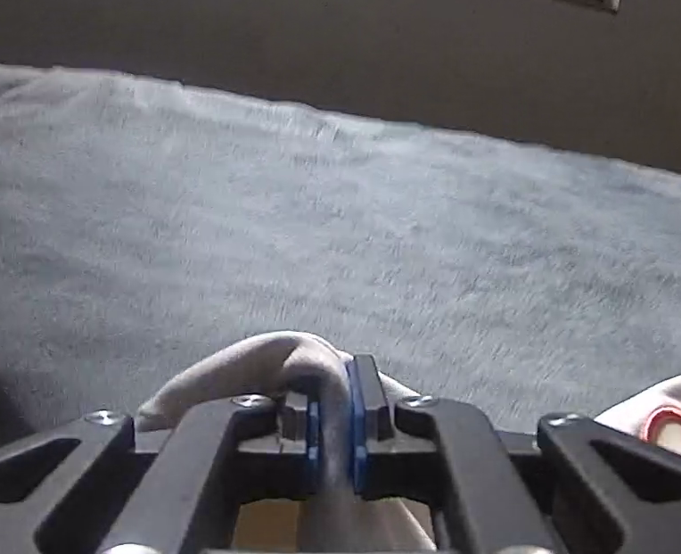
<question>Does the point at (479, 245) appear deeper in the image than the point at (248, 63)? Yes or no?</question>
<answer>No.</answer>
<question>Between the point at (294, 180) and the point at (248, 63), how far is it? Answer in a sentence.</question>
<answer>A straight line from the point at (248, 63) to the point at (294, 180) would be 0.88 meters long.</answer>
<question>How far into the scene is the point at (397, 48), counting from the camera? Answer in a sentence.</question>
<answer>The point at (397, 48) lies at roughly 1.28 meters from the camera.</answer>
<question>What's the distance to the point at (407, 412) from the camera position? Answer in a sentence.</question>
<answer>The camera is separated from the point at (407, 412) by 0.11 meters.</answer>
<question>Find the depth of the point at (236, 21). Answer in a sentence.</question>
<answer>From the viewpoint of this photo, the point at (236, 21) is 1.27 meters away.</answer>
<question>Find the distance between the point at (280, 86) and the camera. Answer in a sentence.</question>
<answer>Seen from the camera, the point at (280, 86) lies at a depth of 1.32 meters.</answer>
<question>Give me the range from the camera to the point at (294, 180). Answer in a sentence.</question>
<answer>The camera is separated from the point at (294, 180) by 0.52 meters.</answer>
